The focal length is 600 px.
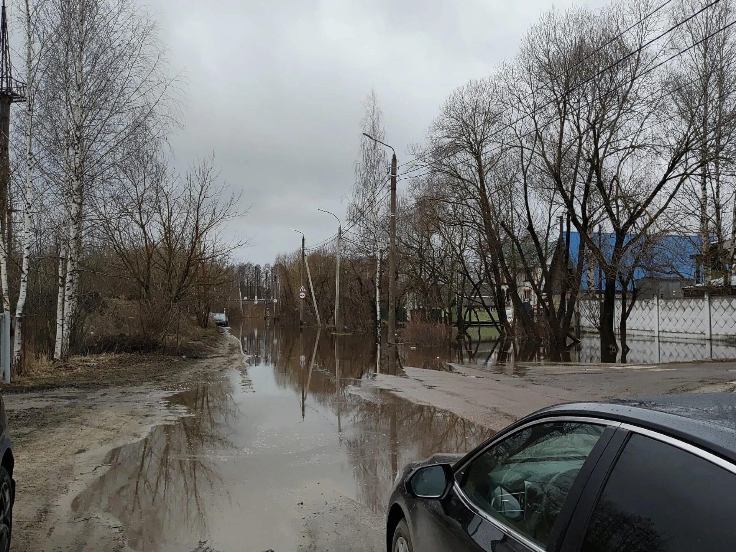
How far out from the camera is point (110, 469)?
680cm

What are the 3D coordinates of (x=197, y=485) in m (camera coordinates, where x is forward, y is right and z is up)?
(6.19, -1.72, -2.12)

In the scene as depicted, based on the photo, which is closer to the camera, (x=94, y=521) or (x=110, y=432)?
(x=94, y=521)

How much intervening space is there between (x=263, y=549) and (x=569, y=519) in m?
3.26

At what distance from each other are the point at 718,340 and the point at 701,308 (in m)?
1.97

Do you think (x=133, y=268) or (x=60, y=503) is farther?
(x=133, y=268)

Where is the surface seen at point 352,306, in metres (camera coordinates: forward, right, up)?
(39.44, -0.97, -2.00)

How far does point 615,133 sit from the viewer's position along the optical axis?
71.1ft

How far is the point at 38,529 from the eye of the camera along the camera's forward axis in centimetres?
497

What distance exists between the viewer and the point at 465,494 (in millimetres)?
2809

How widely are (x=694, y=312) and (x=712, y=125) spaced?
1274 centimetres

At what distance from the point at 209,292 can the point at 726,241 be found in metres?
26.3

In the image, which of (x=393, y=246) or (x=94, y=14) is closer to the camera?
(x=94, y=14)

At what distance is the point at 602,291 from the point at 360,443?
27680mm

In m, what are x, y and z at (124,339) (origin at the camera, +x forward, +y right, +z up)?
(19.97, -7.85, -2.04)

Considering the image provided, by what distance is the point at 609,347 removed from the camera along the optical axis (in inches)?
946

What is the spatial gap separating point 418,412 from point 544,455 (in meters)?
7.83

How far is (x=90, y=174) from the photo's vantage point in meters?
15.9

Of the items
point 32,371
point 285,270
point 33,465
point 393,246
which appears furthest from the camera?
point 285,270

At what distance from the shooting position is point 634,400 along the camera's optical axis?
2.21 meters

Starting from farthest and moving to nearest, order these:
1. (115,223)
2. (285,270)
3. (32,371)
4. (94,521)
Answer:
(285,270)
(115,223)
(32,371)
(94,521)

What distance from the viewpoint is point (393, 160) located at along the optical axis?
2693 centimetres

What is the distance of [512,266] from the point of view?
30.9m
